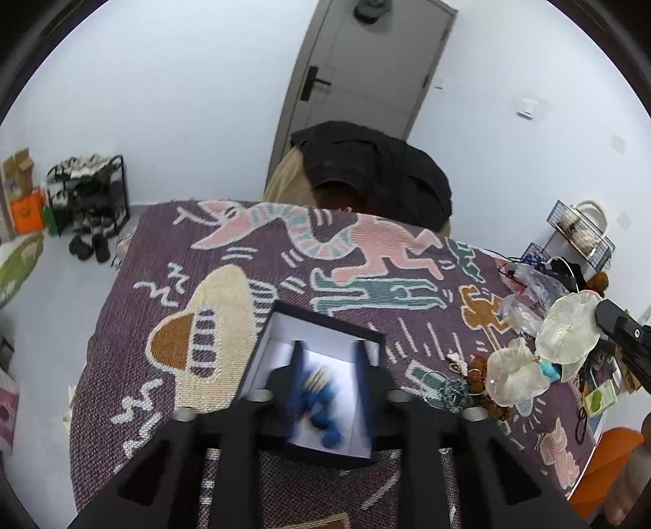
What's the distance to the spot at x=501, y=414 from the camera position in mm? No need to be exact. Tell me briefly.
Somewhere near 222 millimeters.
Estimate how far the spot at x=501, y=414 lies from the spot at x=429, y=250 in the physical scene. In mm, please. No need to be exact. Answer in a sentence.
It comes to 337 millimeters.
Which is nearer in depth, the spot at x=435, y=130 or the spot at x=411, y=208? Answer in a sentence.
The spot at x=411, y=208 is closest.
